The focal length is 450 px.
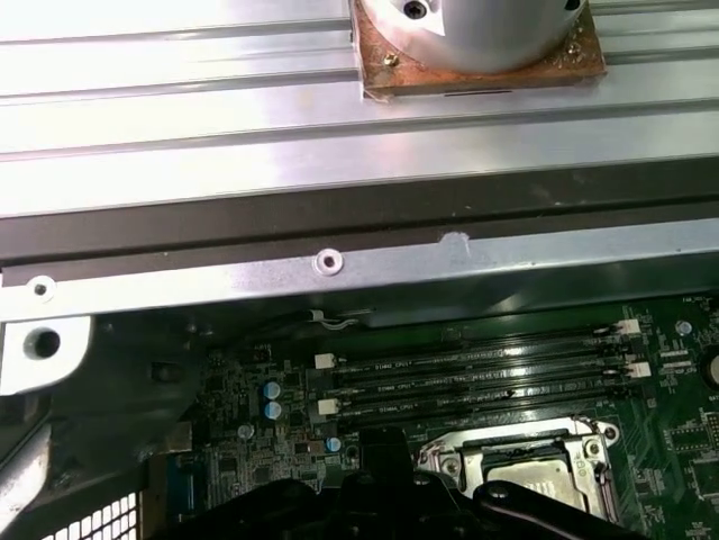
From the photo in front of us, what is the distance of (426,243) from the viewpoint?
0.264 ft

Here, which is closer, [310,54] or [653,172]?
[653,172]

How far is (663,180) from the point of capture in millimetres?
83

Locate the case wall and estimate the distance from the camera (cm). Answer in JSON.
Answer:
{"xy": [336, 264], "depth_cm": 7.9}

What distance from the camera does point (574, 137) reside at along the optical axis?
0.279 m

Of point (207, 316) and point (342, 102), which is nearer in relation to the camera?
point (207, 316)

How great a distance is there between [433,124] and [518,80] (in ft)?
0.203

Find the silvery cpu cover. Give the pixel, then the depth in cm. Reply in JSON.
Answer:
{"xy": [510, 442], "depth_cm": 21.2}

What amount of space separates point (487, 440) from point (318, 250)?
17.1cm

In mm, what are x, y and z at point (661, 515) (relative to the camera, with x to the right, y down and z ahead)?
(144, 114, 209)

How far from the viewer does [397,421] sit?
21.5 cm

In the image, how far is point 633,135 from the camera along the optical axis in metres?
0.280

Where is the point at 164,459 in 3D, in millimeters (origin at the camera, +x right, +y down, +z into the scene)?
(-85, 81, 194)

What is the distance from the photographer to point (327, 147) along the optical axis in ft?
0.890

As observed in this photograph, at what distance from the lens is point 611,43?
295 mm

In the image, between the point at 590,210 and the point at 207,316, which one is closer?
the point at 590,210

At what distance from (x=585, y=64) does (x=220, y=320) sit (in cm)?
27.6

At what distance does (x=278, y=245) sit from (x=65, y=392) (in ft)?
0.181

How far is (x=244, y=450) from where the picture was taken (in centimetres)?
21.0
